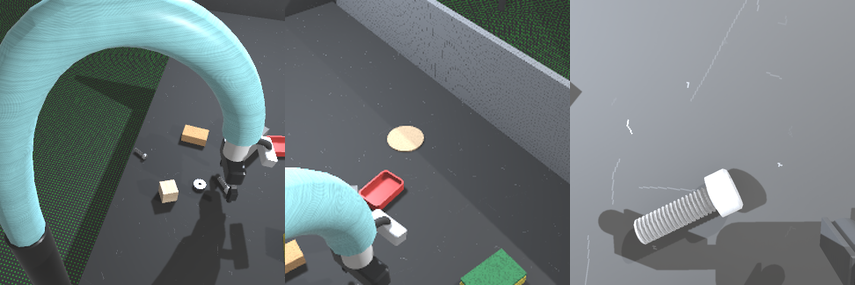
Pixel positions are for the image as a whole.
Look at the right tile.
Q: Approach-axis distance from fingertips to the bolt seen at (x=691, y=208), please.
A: 0.012 m
